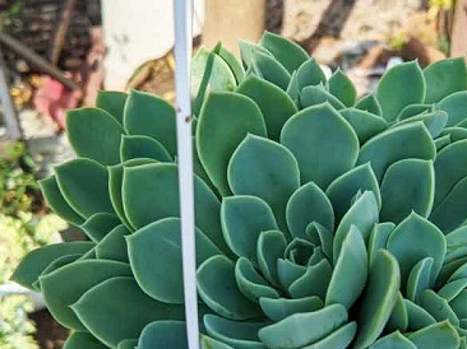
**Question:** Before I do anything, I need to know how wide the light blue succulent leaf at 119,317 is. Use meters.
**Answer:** 0.035m

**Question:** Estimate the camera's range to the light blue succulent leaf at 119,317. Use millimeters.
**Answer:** 565mm

